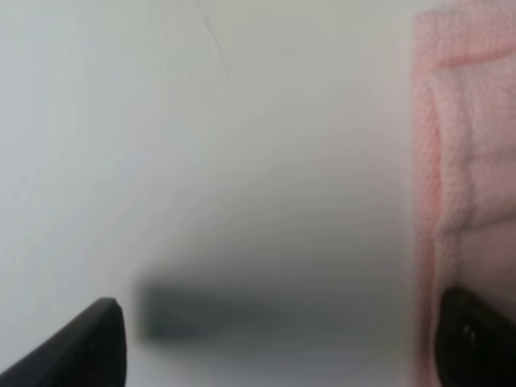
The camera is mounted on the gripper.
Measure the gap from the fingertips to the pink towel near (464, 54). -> 75 mm.
